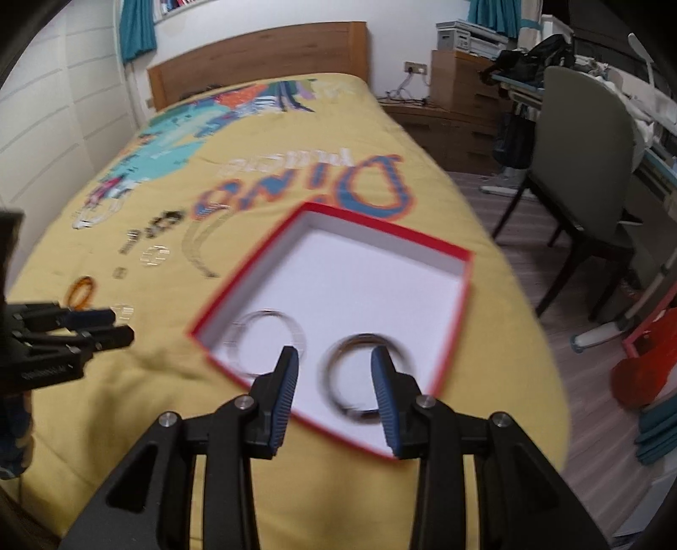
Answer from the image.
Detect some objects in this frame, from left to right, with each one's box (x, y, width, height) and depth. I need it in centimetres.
- silver bangle: [140, 245, 30, 22], 31.9 cm
- black beaded bracelet: [145, 211, 40, 27], 37.4 cm
- silver necklace: [182, 205, 52, 73], 32.9 cm
- red and white box: [190, 203, 283, 254], 28.1 cm
- silver bangle: [223, 309, 83, 69], 24.5 cm
- silver bangle: [321, 333, 92, 90], 22.6 cm
- wooden drawer cabinet: [381, 102, 119, 72], 134.9 cm
- black bag: [492, 113, 43, 56], 106.5 cm

